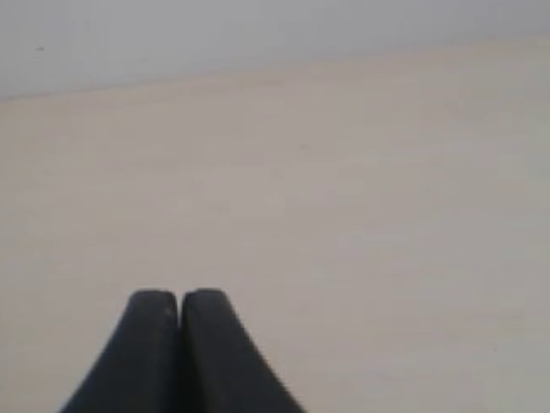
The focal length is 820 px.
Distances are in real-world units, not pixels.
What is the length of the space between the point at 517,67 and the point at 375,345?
344mm

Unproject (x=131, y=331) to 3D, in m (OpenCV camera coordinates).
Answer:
(-0.018, 0.015, 0.101)

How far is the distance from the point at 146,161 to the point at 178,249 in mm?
114

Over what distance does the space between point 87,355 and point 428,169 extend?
0.256 m

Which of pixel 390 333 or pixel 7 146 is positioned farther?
pixel 7 146

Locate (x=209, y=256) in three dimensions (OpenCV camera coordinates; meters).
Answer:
(-0.038, 0.029, 0.485)

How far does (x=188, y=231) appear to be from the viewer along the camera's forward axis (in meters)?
0.507

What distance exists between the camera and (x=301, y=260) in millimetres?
478

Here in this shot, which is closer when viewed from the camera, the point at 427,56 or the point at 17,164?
the point at 17,164

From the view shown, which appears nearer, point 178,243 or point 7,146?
point 178,243

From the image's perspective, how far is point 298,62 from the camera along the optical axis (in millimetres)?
706

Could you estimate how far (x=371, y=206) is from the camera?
1.712ft

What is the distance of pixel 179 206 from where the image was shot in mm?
531

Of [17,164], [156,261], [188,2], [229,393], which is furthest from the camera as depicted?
[188,2]

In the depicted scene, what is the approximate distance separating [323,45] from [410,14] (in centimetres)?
7.5

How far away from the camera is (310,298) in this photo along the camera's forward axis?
1.477 feet

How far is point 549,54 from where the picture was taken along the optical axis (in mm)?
694

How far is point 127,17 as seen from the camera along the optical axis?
25.98 inches

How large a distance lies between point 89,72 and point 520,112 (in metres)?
0.342

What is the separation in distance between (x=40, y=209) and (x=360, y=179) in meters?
0.212

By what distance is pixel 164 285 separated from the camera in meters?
0.465

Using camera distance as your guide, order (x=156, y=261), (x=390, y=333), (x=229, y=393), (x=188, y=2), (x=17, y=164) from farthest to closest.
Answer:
(x=188, y=2), (x=17, y=164), (x=156, y=261), (x=390, y=333), (x=229, y=393)

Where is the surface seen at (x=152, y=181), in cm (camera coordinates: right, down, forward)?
(-8.3, -1.7, 56.1)
